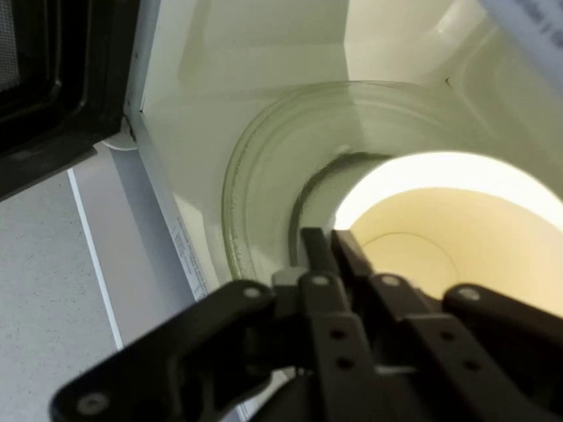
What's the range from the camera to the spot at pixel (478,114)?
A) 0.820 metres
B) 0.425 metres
B)

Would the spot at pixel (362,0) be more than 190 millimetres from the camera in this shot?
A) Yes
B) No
A)

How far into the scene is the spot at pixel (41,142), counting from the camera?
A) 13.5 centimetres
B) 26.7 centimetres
B)

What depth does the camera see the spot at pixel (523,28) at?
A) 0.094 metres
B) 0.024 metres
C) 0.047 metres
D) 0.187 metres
A)

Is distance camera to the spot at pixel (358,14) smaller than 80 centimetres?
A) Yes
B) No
A)

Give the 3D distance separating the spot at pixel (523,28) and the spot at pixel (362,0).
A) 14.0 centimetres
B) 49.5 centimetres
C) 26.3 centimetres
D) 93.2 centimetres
C)

